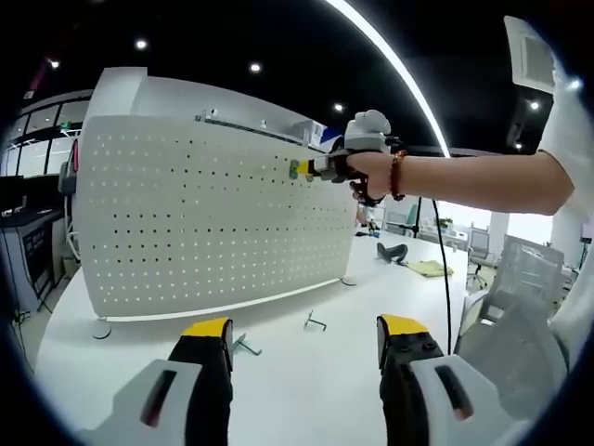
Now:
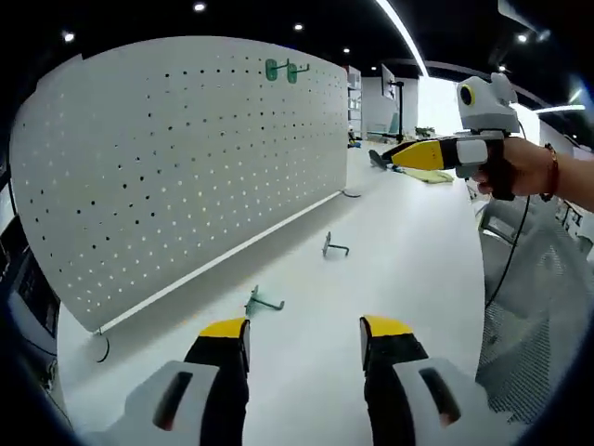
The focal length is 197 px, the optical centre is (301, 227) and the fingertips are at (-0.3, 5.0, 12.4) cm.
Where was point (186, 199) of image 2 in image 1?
[197, 257]
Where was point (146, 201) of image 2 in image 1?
[167, 247]
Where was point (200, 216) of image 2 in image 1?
[204, 273]
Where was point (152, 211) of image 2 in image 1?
[170, 256]
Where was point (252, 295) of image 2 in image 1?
[239, 339]
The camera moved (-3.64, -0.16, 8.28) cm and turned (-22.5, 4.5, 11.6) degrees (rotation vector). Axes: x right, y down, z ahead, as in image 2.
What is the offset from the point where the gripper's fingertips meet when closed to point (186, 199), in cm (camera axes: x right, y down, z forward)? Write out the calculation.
Same point in image 1: (197, 257)
Lens distortion: too large to triangulate
Depth ≈ 24.2 cm
Right of the camera ≈ -16.3 cm
Down from the camera ≈ -4.0 cm
Offset = (right, down, depth) - fingertips = (-16.3, -4.0, 24.2) - (-0.3, 5.0, 12.4) = (-16.0, -9.0, 11.8) cm
Between the fingers? no
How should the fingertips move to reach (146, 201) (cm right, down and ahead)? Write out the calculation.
Same point in image 1: (167, 247)
Lens distortion: too large to triangulate
Depth ≈ 19.5 cm
Right of the camera ≈ -20.2 cm
Down from the camera ≈ -3.4 cm
Offset = (right, down, depth) - fingertips = (-20.2, -3.4, 19.5) - (-0.3, 5.0, 12.4) = (-19.9, -8.4, 7.1) cm
Between the fingers? no
